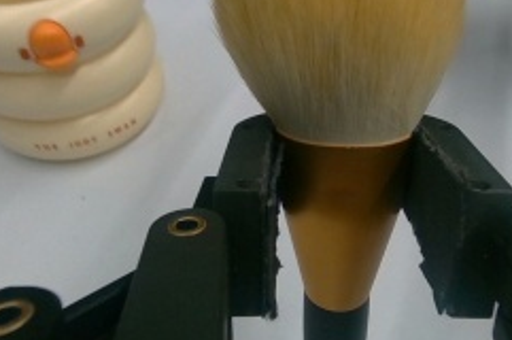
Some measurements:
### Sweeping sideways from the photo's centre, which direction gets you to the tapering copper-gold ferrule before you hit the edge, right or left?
right

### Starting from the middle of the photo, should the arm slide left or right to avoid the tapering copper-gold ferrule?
left

